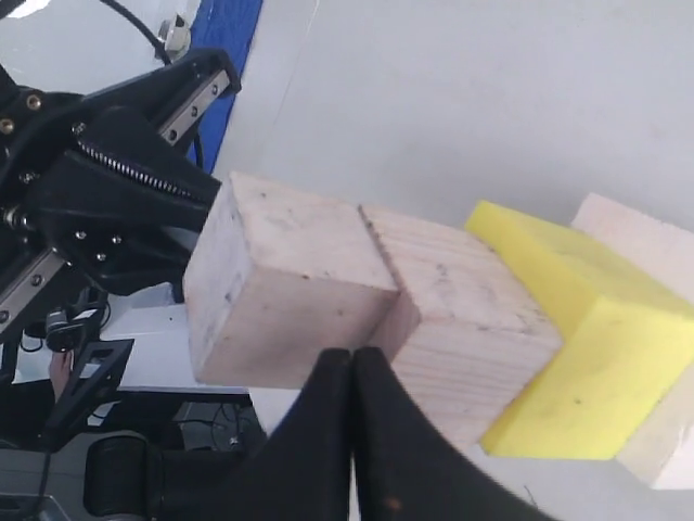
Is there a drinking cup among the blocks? No, there is no cup.
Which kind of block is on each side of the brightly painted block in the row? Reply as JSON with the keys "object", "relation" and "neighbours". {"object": "brightly painted block", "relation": "between", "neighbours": "pale, unpainted-looking blocks"}
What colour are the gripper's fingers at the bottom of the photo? The gripper's fingers are black.
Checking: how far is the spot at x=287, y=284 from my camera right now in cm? 12.2
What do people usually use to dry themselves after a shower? A towel
